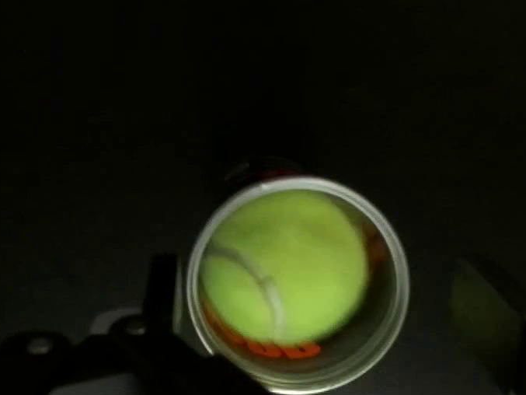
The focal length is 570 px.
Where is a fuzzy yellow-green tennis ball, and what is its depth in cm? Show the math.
Pixel: (283, 271)
Edge pixels: (228, 325), (344, 213)
Span in the image = sqrt((344 - 228)^2 + (325 - 213)^2) = 161 px
True span ≈ 5.7 cm
Distance = focal length * true span / span in the image = 570 * 5.7 / 161 = 20.2 cm
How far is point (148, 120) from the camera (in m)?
0.40
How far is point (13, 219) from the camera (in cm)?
41.8
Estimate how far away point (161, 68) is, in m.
0.40
